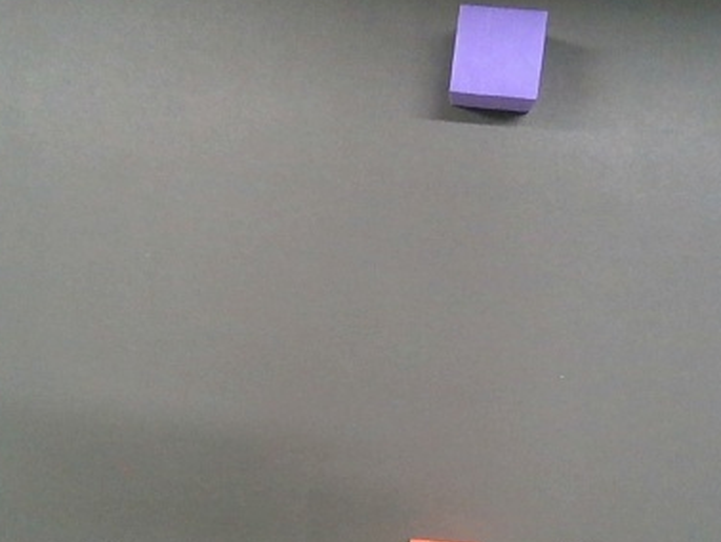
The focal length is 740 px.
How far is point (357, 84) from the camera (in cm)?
58.4
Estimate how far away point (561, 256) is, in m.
0.579
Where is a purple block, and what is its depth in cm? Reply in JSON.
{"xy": [502, 41], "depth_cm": 51.4}
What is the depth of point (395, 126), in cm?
58.4
